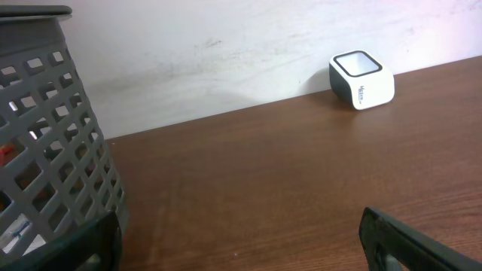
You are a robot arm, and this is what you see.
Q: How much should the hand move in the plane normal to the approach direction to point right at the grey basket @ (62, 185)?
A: 6 in left; 2 in down
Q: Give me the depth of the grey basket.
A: 8 in
